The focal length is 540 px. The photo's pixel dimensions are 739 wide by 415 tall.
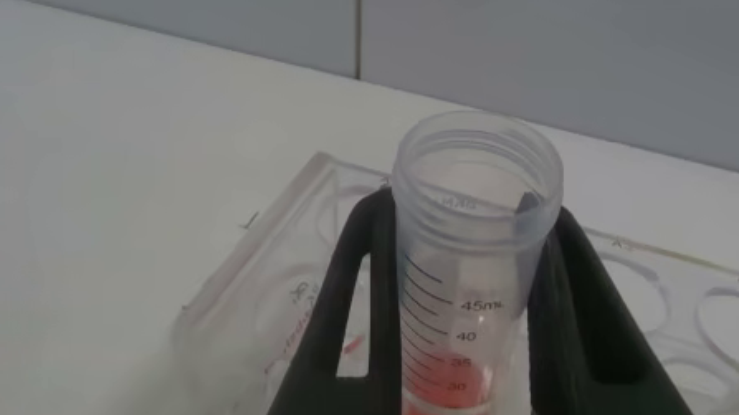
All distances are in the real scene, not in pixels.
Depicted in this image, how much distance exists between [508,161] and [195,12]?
1.146 ft

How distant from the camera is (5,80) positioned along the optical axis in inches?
14.36

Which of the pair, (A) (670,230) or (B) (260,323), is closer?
(B) (260,323)

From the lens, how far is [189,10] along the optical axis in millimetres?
405

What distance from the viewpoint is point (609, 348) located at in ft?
0.272

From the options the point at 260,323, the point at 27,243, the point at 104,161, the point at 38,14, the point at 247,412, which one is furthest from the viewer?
the point at 38,14

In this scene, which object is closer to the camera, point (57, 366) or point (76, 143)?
point (57, 366)

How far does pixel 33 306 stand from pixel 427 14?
0.850 ft

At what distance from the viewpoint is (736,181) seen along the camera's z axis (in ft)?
0.983

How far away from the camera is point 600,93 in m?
0.318

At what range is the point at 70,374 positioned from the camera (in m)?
0.200

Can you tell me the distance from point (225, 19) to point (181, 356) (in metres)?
0.271

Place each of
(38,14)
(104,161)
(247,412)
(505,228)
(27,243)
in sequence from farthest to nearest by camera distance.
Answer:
(38,14), (104,161), (27,243), (247,412), (505,228)

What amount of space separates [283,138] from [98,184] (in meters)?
0.100

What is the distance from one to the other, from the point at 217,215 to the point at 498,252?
0.634ft

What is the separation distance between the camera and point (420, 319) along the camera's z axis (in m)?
0.117

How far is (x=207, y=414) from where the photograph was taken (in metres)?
0.188

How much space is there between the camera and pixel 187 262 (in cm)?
24.4

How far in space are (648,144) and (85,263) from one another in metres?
0.314

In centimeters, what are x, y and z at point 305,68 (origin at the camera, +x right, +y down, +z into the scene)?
(-4.4, -9.8, 39.0)

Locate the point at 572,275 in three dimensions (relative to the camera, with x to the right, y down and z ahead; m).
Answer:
(0.038, 0.013, 0.098)

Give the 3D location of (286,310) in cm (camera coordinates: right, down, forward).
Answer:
(-3.4, 4.3, 22.4)

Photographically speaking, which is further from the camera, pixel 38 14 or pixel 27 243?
pixel 38 14
